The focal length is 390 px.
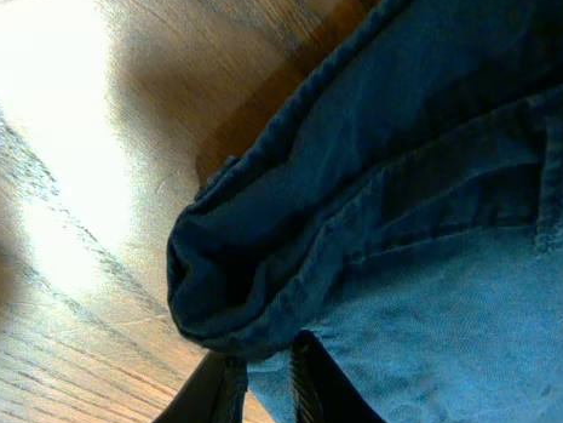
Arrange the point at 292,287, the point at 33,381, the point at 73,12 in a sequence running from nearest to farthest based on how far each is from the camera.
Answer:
the point at 73,12
the point at 292,287
the point at 33,381

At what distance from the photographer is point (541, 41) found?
0.077 meters

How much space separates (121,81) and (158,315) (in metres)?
0.064

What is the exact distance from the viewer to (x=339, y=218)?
0.284 ft

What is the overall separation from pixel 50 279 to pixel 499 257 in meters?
0.114

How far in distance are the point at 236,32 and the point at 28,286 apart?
7.7cm

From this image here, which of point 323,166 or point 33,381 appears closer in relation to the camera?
point 323,166

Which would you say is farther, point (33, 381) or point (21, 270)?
point (33, 381)

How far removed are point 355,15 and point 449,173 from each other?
39mm

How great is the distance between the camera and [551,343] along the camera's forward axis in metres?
0.133

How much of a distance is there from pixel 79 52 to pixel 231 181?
35 millimetres

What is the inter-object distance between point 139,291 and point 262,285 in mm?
36

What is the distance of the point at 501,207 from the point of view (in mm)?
96

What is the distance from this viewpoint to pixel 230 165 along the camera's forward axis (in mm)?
80

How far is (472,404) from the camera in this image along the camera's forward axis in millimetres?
156

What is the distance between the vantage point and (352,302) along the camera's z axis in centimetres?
10.3

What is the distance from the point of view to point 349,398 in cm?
6.2

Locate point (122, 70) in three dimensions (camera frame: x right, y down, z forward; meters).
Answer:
(-0.029, -0.025, 0.070)

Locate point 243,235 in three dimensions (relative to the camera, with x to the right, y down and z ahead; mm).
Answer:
(-8, 5, 85)

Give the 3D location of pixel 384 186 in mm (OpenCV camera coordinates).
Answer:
(22, -6, 87)

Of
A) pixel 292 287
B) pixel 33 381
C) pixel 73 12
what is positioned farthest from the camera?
pixel 33 381

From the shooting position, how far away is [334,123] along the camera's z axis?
0.249 feet

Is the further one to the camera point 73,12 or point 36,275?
point 36,275
